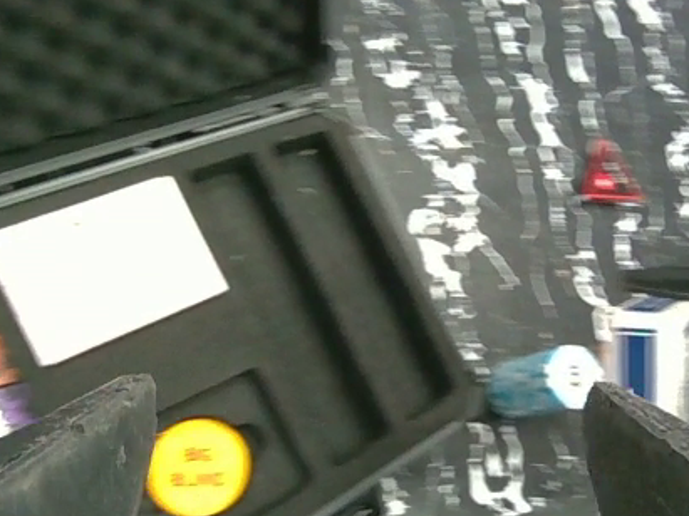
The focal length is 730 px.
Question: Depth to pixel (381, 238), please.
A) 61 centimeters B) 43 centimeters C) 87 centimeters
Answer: B) 43 centimeters

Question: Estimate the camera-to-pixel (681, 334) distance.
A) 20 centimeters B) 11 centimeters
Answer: A) 20 centimeters

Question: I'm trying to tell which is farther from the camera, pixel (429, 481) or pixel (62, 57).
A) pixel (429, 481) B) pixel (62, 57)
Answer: A) pixel (429, 481)

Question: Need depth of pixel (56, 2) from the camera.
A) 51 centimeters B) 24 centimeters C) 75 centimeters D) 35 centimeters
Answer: D) 35 centimeters

